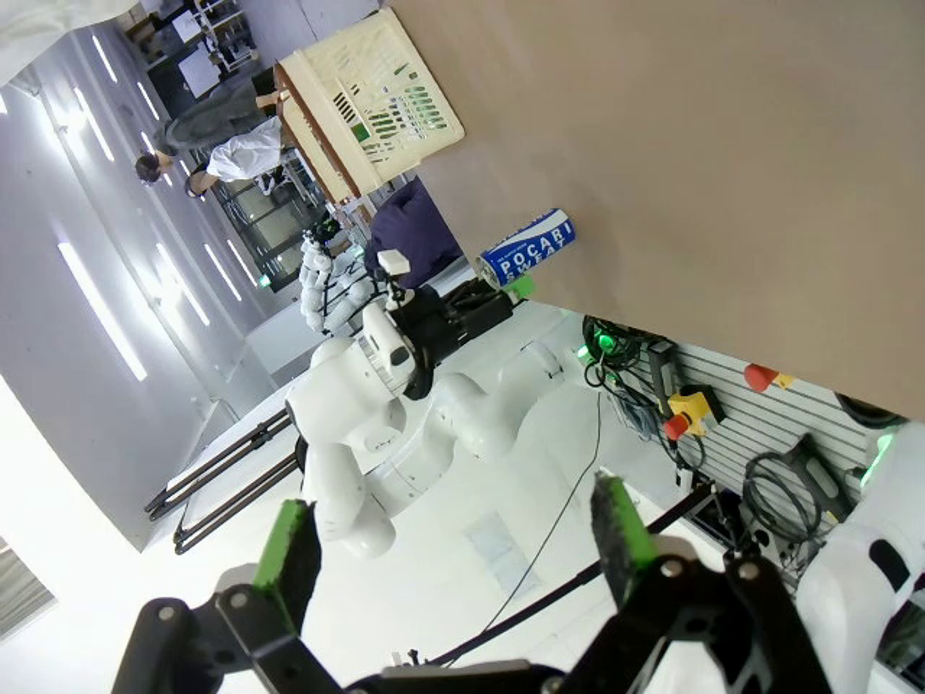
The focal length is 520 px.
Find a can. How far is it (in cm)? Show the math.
Location: (529, 247)
Edge pixels: (514, 232), (535, 264)
Apparent size = √((535 - 514)² + (264 - 232)²) = 38 px
True size ≈ 5.2 cm
Depth = focal length · true size / apparent size = 520 · 5.2 / 38 = 71.2 cm
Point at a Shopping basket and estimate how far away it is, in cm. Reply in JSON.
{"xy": [372, 91], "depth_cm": 72.1}
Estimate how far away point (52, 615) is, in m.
1.542
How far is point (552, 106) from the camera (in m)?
0.534
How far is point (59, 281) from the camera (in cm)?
258.0
